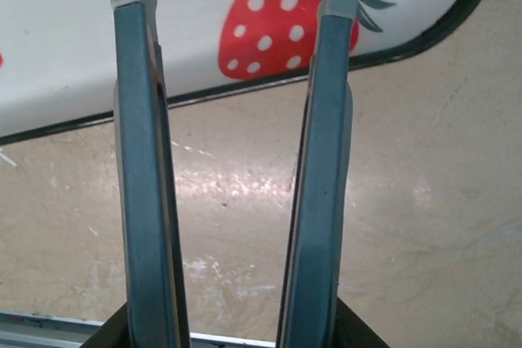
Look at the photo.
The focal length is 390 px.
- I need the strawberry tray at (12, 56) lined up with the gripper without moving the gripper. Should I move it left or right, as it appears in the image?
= right
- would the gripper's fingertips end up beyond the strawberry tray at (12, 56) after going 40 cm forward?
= yep
